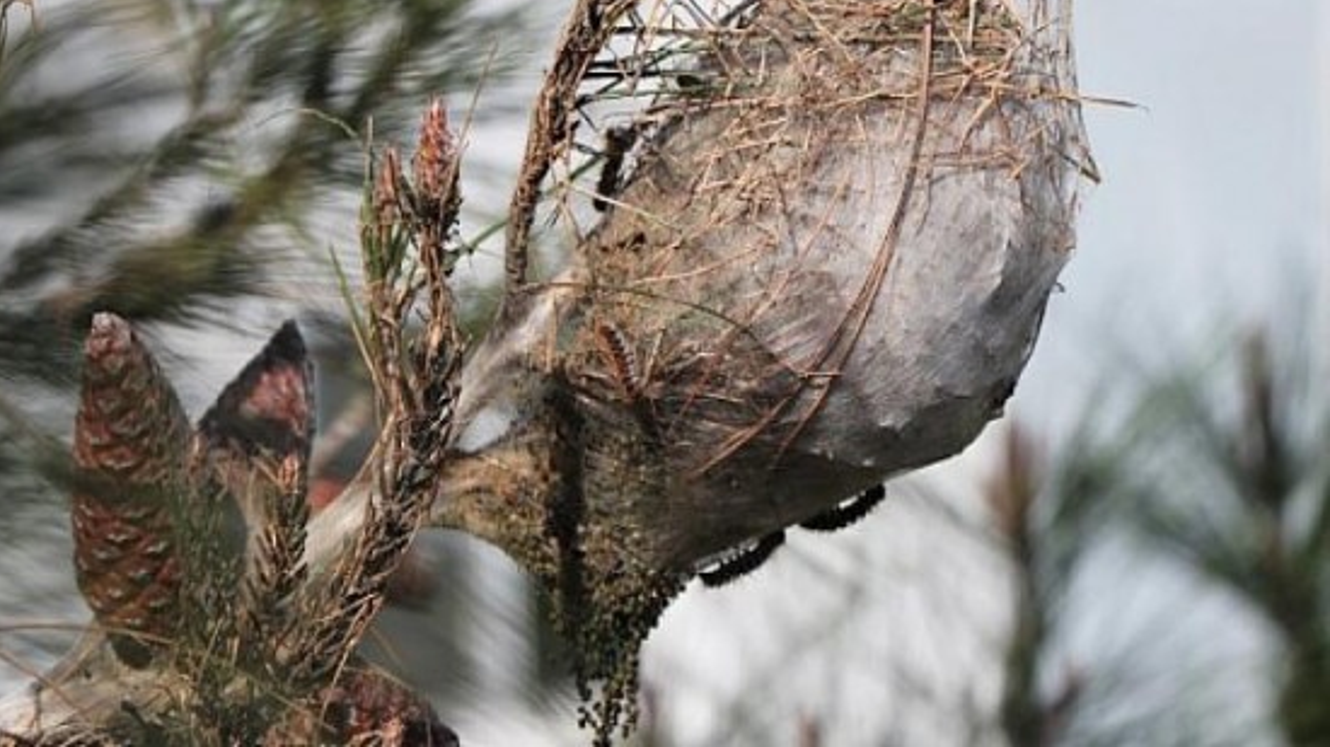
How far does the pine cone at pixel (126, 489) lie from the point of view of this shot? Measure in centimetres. 100.1 centimetres
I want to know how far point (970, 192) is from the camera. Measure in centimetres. 112.8 centimetres
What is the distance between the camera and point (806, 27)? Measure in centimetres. 115.2 centimetres
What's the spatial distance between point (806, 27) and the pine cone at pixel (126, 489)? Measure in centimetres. 25.5 centimetres
